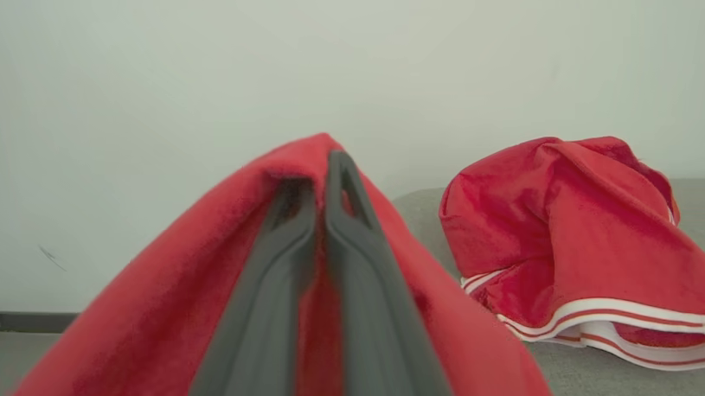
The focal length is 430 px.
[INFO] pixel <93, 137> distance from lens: 0.578 m
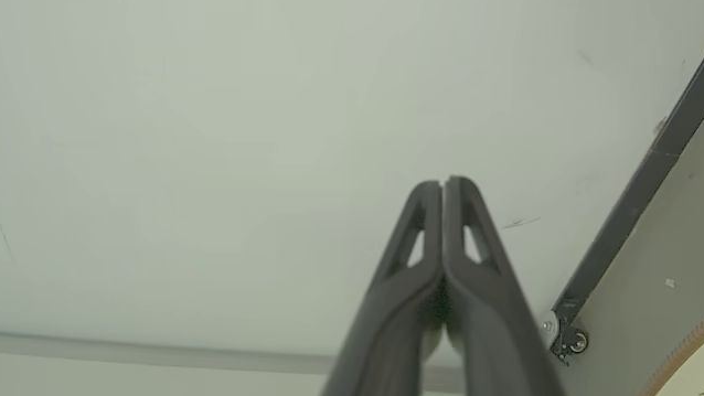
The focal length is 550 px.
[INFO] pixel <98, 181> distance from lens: 0.701 m
